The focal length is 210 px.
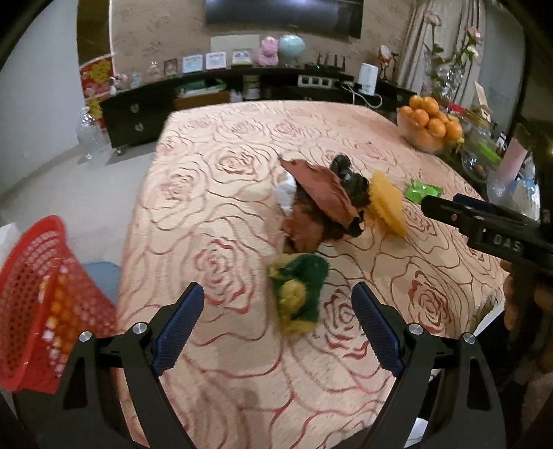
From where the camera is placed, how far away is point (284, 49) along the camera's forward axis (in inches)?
40.47

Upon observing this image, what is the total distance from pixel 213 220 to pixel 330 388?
199 mm

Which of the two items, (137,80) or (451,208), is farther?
(137,80)

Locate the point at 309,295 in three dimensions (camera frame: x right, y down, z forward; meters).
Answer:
(0.024, 0.047, 0.149)

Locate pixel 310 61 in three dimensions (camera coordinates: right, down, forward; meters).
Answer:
(0.282, -1.391, 1.352)

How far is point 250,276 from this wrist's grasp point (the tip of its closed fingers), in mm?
61

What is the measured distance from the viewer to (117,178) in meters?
0.964

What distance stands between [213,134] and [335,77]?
48.91 inches

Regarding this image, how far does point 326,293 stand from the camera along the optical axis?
179 mm

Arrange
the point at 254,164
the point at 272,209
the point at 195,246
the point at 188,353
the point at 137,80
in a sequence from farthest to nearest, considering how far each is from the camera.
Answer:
the point at 137,80, the point at 254,164, the point at 272,209, the point at 195,246, the point at 188,353

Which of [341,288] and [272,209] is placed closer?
[341,288]

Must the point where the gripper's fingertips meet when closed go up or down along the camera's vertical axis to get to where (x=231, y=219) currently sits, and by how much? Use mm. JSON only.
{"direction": "up", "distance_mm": 46}

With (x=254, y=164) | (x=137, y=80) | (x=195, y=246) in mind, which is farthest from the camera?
(x=137, y=80)

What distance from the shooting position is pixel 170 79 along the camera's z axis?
36.41 inches

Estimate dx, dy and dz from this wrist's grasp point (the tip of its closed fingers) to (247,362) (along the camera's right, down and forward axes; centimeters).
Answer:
(-2.1, 6.4, 0.6)

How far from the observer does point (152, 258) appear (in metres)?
0.191

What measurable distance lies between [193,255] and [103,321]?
0.129 m

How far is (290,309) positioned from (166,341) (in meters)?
0.093

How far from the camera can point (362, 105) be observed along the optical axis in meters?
1.268

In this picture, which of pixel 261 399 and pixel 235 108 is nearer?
pixel 261 399

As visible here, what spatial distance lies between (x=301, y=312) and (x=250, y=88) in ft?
5.016

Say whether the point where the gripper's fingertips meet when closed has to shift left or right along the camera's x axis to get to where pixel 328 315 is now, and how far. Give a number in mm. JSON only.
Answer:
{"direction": "right", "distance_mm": 43}

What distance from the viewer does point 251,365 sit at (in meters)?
0.135

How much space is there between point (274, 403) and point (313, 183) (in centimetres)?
16.4

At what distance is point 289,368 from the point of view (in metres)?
0.135

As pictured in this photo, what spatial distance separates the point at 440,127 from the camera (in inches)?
13.52

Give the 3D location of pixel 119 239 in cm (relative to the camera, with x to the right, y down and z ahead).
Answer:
(-63.7, 4.0, 69.5)
